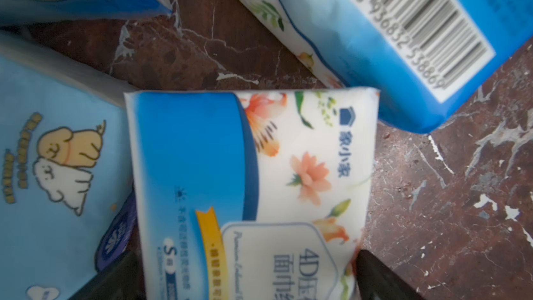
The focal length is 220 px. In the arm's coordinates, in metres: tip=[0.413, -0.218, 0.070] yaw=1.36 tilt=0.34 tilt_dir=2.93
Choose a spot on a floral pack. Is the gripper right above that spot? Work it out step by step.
Floral pack: pixel (252, 165)
Where the gripper would land: (249, 261)
Error right in the image: about 0.002 m
Error up in the image: about 0.045 m
Image right, in the arm's axes = (cos(yaw), sin(yaw)) = (cos(1.36), sin(1.36)) = (0.209, 0.978)
Image up, in the arm's axes = (-sin(yaw), cos(yaw)) = (-0.978, 0.209)
Move = error right * image right + error up * image up = 0.002 * (0.209, 0.978) + 0.045 * (-0.978, 0.209) = (-0.044, 0.011) m
Goal = tip + move = (0.413, -0.218) + (-0.044, 0.011) = (0.369, -0.207) m
Distance to move = sqrt((-0.044)^2 + 0.011^2) = 0.045 m
Lined up (within 0.02 m)? 0.045 >= 0.02, so no
